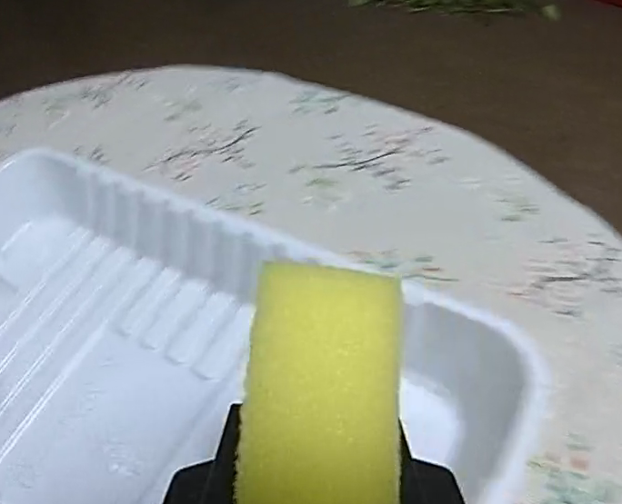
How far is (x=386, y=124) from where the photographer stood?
0.983 feet

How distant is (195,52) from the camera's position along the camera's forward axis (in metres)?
1.330

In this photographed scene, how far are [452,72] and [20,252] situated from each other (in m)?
1.102

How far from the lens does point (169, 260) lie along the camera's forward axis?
239 mm

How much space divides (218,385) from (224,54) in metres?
1.239

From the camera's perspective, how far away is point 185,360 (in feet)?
0.694

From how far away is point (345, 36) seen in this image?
4.263 feet

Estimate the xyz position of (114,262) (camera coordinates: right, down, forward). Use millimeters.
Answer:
(-90, 4, 246)

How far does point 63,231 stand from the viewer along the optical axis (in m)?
0.262

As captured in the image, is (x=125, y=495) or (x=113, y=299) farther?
(x=113, y=299)

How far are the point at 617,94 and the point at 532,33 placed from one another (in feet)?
0.961

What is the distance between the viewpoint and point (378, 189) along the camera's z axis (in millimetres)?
266

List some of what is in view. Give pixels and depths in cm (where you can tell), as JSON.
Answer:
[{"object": "tray", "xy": [90, 339], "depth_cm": 21.9}, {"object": "yellow sponge", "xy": [322, 439]}]

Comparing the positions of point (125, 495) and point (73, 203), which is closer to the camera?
point (125, 495)

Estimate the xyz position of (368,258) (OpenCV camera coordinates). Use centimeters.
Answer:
(2.5, 0.3, 23.8)

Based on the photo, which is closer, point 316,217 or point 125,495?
point 125,495

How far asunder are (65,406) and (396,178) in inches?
7.23

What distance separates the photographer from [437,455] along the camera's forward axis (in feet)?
0.601
